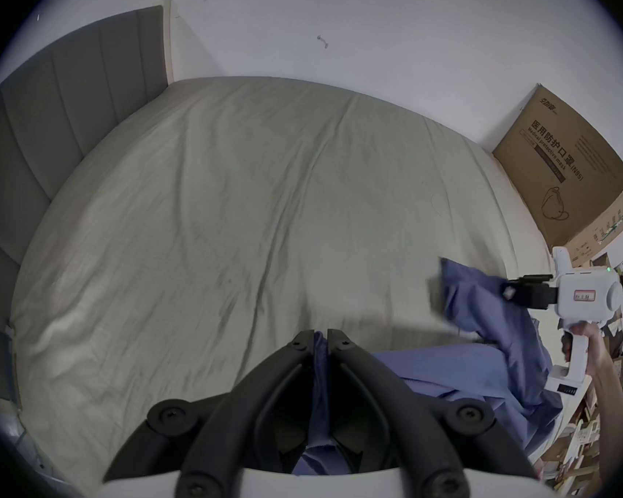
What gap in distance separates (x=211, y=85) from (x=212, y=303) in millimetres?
693

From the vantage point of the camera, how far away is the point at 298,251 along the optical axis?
0.789 feet

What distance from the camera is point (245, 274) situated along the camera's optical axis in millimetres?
217

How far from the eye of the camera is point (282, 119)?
0.393 m

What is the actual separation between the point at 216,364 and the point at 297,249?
0.153m

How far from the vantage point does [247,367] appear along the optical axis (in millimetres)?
171

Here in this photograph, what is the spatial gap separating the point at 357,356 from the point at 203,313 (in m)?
0.170

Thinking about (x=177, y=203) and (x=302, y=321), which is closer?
(x=302, y=321)

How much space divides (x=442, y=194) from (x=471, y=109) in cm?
66.1

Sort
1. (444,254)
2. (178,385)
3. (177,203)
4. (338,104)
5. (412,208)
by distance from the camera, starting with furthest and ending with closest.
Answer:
(338,104) > (412,208) > (444,254) > (177,203) > (178,385)

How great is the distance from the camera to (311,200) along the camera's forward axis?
0.283 metres

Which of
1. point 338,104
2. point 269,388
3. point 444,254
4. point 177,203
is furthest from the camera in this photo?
point 338,104

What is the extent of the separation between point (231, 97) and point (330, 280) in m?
0.541

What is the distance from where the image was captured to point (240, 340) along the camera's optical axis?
18.2cm

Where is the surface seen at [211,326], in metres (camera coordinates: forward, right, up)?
(0.183, -0.100, -0.077)

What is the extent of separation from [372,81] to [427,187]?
0.536 metres

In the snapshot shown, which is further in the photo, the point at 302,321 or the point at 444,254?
the point at 444,254

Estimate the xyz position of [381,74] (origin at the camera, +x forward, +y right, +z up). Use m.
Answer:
(0.544, 0.244, 0.629)

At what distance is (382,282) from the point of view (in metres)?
0.239

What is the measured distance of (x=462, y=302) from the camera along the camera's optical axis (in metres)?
0.213

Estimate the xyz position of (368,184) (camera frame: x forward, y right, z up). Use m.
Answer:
(0.324, 0.094, 0.106)

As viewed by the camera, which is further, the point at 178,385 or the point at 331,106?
the point at 331,106

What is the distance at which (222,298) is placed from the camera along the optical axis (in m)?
0.199
